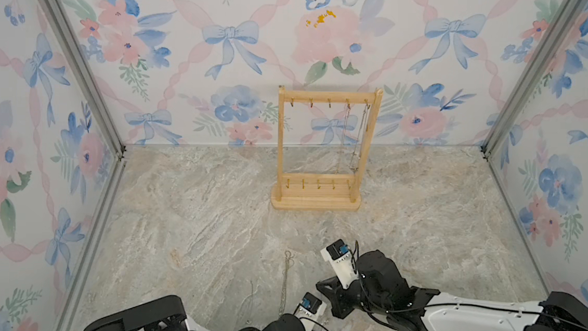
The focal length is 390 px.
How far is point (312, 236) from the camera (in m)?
1.03
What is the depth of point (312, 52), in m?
1.02
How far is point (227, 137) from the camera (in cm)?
124.1
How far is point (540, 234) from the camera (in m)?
1.04
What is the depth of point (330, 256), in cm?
79.1
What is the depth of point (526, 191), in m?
1.09
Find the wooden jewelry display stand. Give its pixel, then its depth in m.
(294, 191), 1.113 m
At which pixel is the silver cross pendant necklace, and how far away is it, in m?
(345, 126), 1.243 m
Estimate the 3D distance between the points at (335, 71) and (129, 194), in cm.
67.8
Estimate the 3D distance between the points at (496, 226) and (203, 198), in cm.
81.5
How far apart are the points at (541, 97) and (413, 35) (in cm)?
39.6
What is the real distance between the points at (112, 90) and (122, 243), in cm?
44.0
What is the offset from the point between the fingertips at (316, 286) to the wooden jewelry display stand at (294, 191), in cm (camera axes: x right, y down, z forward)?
-4.4, -21.2, 24.0
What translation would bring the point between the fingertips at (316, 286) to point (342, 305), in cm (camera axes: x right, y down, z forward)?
4.2, 1.3, -9.8
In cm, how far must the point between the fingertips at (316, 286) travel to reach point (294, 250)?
15.3
